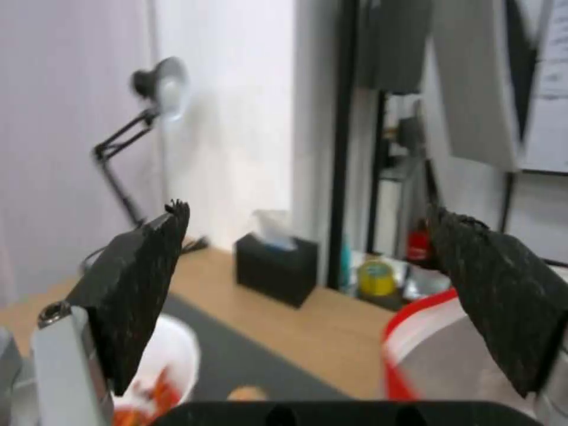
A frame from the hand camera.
Input: Point (555,211) — depth in m?
Output: 2.280m
Input: How big is the depth gap between point (262,18) and point (549,282) in m?
Output: 0.665m
Input: Depth check: which is nearer the camera, point (391,173) or the bowl at pixel (160,366)?
Output: the bowl at pixel (160,366)
Input: From where this photo was taken, how far away is point (44,134) in m?
Output: 0.923m
Input: Point (304,236) is how far from the camera in m?
Output: 0.919m
Input: At what distance from the camera does point (257,375) appear in m?
Output: 0.541m
